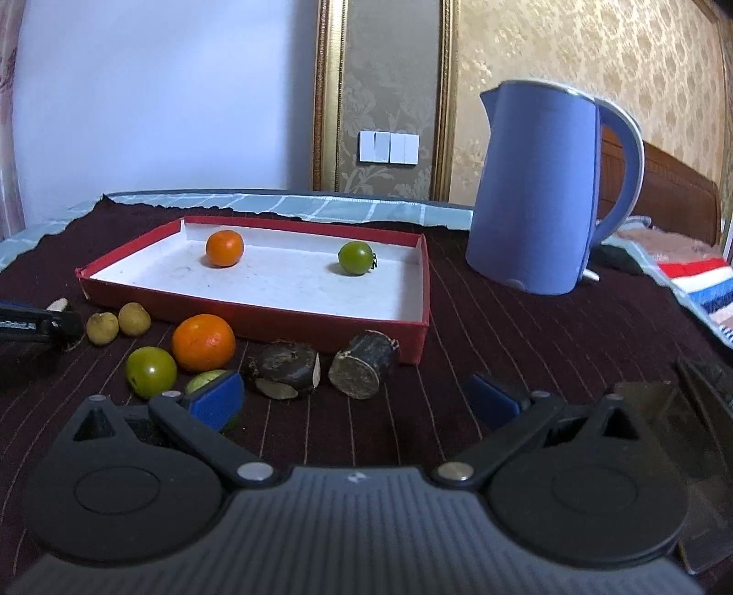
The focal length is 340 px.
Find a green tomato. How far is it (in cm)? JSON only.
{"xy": [357, 256], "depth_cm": 33.6}
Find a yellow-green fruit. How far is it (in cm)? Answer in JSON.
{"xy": [103, 327], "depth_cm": 21.8}
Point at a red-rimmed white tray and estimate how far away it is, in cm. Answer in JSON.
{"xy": [288, 290], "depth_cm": 31.5}
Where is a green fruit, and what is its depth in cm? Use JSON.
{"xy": [151, 372], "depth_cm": 17.4}
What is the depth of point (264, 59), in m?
0.847
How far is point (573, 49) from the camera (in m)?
0.849
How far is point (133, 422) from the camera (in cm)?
7.3
